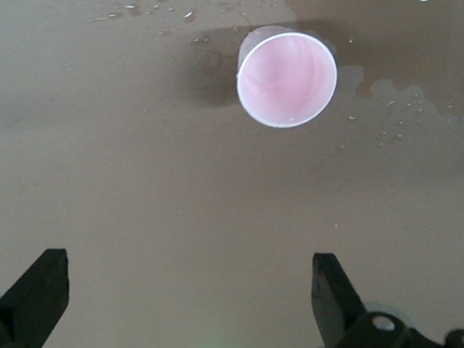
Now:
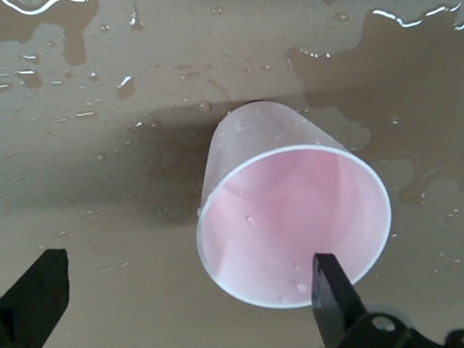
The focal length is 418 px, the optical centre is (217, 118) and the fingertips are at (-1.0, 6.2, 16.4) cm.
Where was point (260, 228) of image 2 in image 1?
[268, 98]
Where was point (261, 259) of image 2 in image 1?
[270, 108]
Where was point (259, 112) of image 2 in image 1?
[268, 27]
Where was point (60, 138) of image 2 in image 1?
[149, 47]
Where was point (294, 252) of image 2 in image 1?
[287, 107]
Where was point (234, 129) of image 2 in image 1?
[255, 37]
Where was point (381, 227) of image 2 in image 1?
[332, 84]
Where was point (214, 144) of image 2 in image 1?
[242, 48]
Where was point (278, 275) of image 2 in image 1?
[279, 115]
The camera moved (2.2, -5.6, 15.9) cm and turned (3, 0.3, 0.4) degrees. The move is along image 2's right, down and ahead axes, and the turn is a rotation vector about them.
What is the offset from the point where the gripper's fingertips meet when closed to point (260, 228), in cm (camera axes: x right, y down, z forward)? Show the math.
Match in image 1: (268, 98)
Lens distortion: small
Corrected for the turn = (268, 98) rotated by (-3, -0.3, -0.4) degrees = (266, 120)
Parallax in y = 120 - 228 = -108 px
Pixels from centre = 120 - 118 = 2 px
Depth = (focal length * move down - pixels from centre * move ahead) / parallax = (418 * (-5.6) - 2 * 15.9) / (-108) = (-2340.8 - 31.8) / (-108) = -2372.6 / (-108) = 22.0 cm
Right of the camera = (x - centre x) * depth / focal length = (260 - 217) * 22.0 / 418 = 2.3 cm
Down from the camera = (y - centre y) * depth / focal length = (228 - 118) * 22.0 / 418 = 5.8 cm
From the fingertips = (right, down, depth) - fingertips = (2.3, 5.8, 22.0) - (-1.0, 6.2, 16.4) = (3.3, -0.4, 5.6) cm
Would the fingertips close on that exact spot? no
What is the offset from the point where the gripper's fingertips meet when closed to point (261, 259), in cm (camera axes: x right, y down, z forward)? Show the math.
Match in image 1: (270, 108)
Lens distortion: small
Corrected for the turn = (270, 108) rotated by (-3, -0.3, -0.4) degrees = (268, 130)
Parallax in y = 130 - 259 = -129 px
Pixels from centre = 130 - 118 = 12 px
Depth = (focal length * move down - pixels from centre * move ahead) / parallax = (418 * (-5.6) - 12 * 15.9) / (-129) = (-2340.8 - 190.8) / (-129) = -2531.6 / (-129) = 19.6 cm
Right of the camera = (x - centre x) * depth / focal length = (261 - 217) * 19.6 / 418 = 2.1 cm
Down from the camera = (y - centre y) * depth / focal length = (259 - 118) * 19.6 / 418 = 6.6 cm
From the fingertips = (right, down, depth) - fingertips = (2.1, 6.6, 19.6) - (-1.0, 6.2, 16.4) = (3.1, 0.4, 3.2) cm
Would the fingertips close on that exact spot? no
